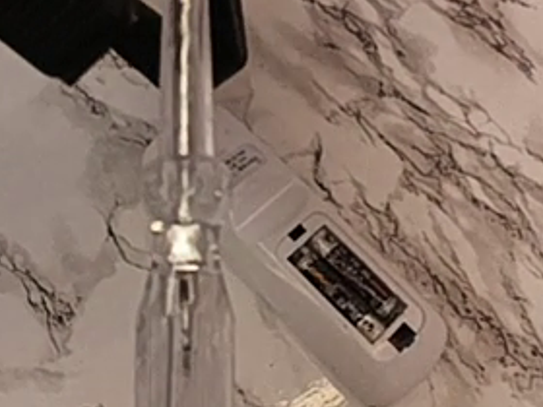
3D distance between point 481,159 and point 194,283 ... 245 mm
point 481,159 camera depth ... 310 mm
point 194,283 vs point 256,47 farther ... point 256,47
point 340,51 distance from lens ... 323 mm
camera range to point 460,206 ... 296 mm
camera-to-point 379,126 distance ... 307 mm
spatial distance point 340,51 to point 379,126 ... 45 mm
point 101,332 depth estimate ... 244 mm
